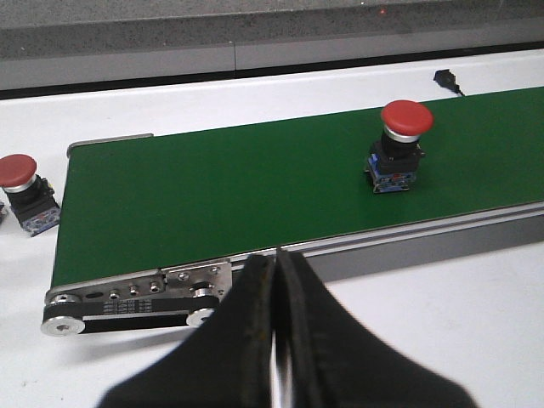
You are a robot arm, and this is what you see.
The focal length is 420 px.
### Give your best guess for how wide the red button located at 409,118 is. (Unit: cm) Answer in JSON.
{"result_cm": 3.7}

### Estimate how far from the lens the red button located at 409,118 is. (Unit: cm) Answer in JSON.
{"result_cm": 31.3}

